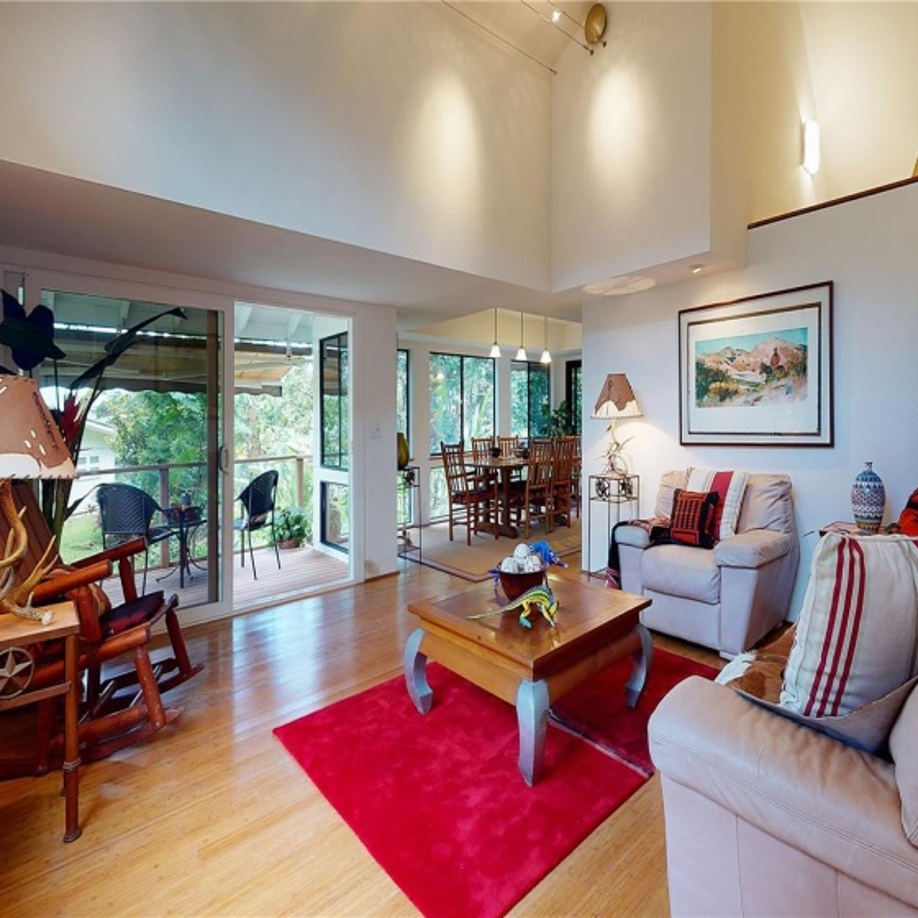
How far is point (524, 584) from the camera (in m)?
2.287
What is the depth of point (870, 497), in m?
2.877
